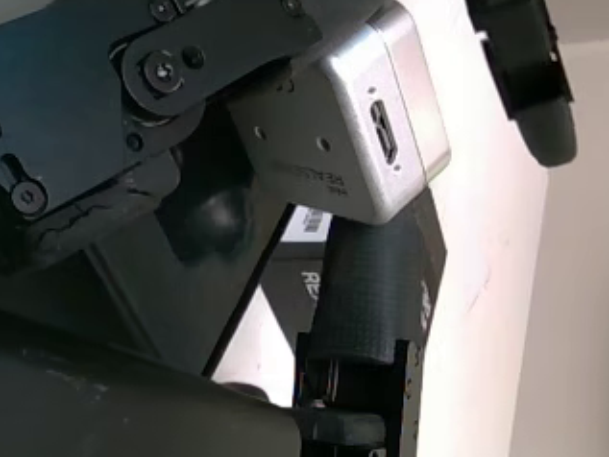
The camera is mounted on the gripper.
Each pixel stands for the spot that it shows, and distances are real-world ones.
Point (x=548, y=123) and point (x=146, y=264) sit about 7.3 inches from each other.
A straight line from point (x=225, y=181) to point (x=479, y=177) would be 16.7 inches long.
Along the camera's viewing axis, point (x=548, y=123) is 11.0 inches out.
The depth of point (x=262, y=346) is 10.4 inches.
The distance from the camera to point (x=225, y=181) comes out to 6.6 inches.
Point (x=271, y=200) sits 7.4 inches from the camera.
